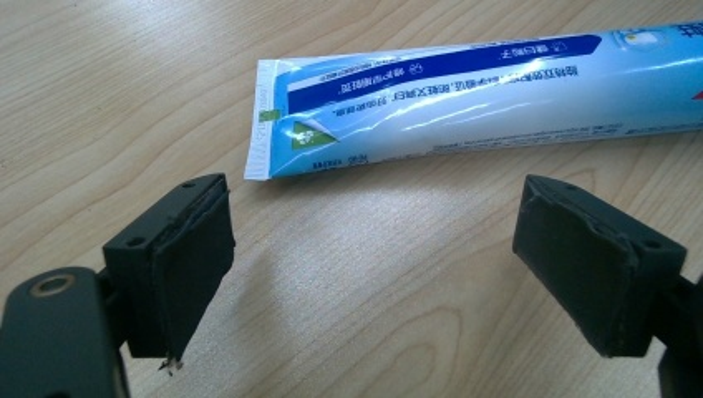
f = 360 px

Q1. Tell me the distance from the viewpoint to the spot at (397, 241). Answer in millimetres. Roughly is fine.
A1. approximately 123 millimetres

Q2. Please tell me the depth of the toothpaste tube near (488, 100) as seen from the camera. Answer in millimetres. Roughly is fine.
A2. approximately 119 millimetres

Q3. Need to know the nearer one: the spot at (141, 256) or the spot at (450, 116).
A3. the spot at (141, 256)

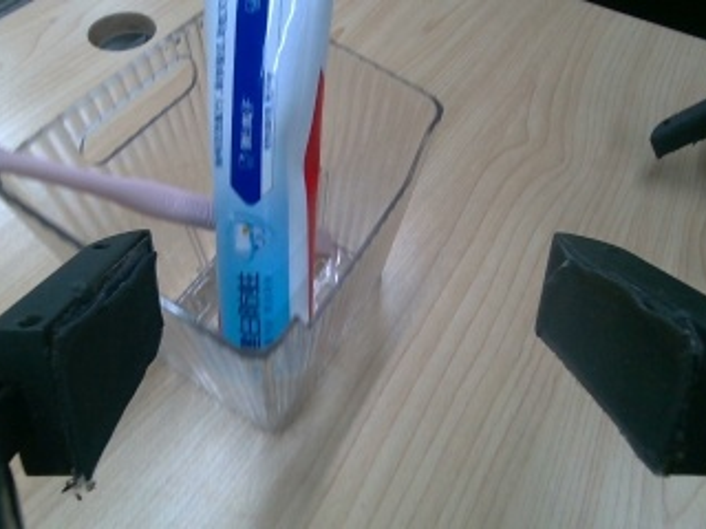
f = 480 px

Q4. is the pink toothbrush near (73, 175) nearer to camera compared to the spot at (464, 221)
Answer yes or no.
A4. yes

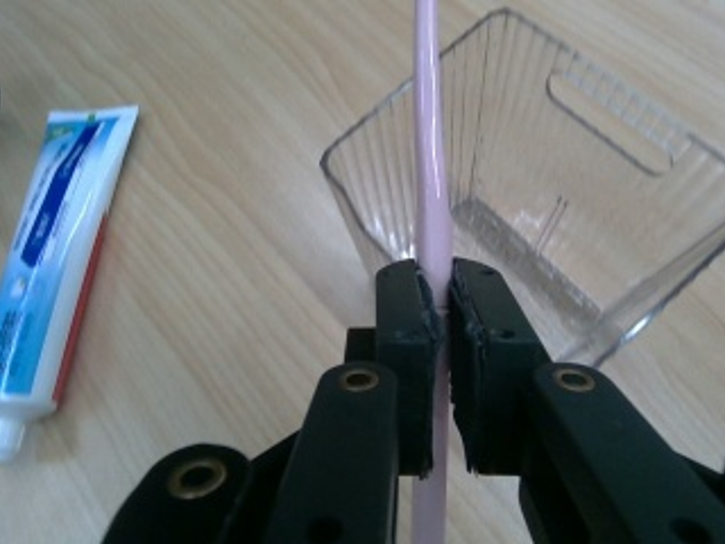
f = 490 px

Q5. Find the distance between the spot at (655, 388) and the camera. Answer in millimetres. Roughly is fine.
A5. approximately 225 millimetres

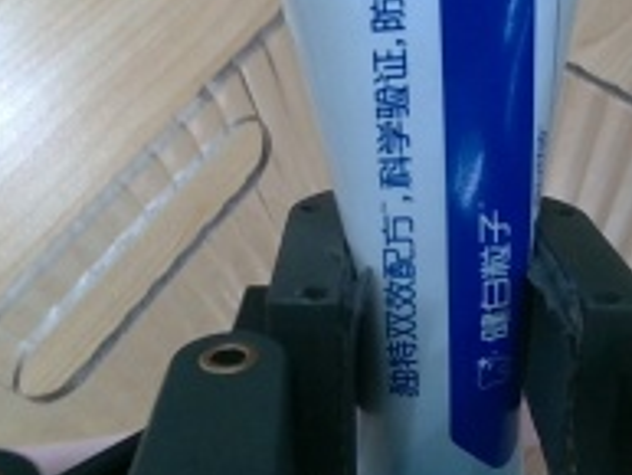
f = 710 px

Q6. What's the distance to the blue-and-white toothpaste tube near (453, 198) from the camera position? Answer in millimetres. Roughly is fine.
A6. approximately 83 millimetres

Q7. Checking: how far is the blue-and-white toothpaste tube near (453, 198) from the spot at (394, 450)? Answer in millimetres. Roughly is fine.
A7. approximately 32 millimetres

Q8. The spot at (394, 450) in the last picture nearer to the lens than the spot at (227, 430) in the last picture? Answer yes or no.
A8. no

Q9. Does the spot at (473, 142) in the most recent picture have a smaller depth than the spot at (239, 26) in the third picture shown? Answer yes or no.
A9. yes

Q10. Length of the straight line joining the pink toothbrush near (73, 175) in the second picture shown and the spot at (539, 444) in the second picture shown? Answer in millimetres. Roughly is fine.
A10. approximately 207 millimetres

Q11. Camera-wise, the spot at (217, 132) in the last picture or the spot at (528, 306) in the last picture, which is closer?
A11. the spot at (528, 306) in the last picture

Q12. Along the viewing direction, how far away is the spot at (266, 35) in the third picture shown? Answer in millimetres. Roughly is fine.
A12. approximately 345 millimetres

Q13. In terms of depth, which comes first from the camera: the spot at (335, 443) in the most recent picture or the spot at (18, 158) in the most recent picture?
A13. the spot at (335, 443) in the most recent picture

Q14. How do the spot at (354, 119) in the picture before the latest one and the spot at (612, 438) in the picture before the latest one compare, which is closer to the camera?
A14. the spot at (612, 438) in the picture before the latest one

